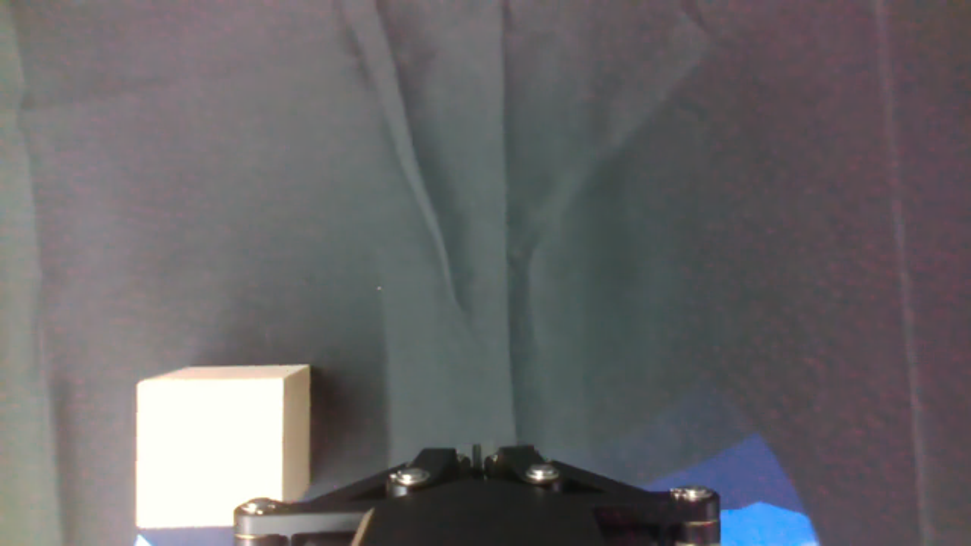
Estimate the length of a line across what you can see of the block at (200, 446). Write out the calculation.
Physical size ≈ 7.7 cm
Edges: (135, 446), (310, 446)
Size in pixels = 310 - 135 = 175 px
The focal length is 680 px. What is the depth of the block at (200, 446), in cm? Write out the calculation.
Distance = focal length × physical size / size in pixels = 680 × 7.7 / 175 = 29.9 cm
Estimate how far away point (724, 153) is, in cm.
36.9
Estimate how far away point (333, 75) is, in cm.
35.8
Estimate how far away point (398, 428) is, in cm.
35.0
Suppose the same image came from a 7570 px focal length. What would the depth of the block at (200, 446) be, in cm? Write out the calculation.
Distance = focal length × physical size / size in pixels = 7570 × 7.7 / 175 = 333.1 cm
